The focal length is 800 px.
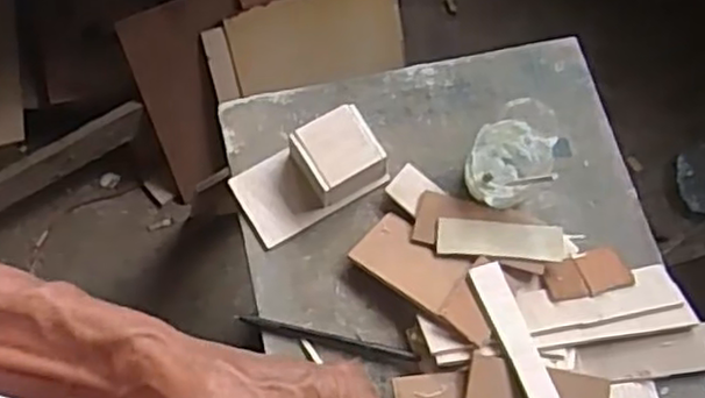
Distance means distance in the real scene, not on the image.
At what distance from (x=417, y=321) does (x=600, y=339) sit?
0.15 metres

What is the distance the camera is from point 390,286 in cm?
65.9

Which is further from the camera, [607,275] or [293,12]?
[293,12]

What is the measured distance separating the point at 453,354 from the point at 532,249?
0.11 m

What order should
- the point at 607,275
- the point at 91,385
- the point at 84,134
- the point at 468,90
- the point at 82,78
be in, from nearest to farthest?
1. the point at 91,385
2. the point at 607,275
3. the point at 468,90
4. the point at 84,134
5. the point at 82,78

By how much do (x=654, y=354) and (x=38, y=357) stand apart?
50.9cm

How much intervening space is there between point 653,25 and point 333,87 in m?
0.90

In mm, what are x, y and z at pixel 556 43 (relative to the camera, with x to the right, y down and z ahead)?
(195, -149, 775)

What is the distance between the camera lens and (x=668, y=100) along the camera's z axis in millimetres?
1393

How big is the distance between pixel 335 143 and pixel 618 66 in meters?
0.90

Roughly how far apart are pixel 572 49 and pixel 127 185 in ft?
2.64

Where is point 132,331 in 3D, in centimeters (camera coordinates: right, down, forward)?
(-8.4, 5.0, 29.8)

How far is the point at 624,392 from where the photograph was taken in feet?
2.12

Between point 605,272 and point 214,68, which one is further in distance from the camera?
point 214,68

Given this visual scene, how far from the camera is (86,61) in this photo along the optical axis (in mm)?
1289

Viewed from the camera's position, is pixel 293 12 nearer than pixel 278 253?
No

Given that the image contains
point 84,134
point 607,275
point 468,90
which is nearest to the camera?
point 607,275

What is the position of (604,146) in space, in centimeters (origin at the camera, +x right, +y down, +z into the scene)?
(22.7, -4.8, 73.6)

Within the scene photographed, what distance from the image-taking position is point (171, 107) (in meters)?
1.21

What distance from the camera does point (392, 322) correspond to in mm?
661

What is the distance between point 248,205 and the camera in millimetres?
692

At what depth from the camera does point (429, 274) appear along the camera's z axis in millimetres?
664

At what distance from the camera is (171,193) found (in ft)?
4.24
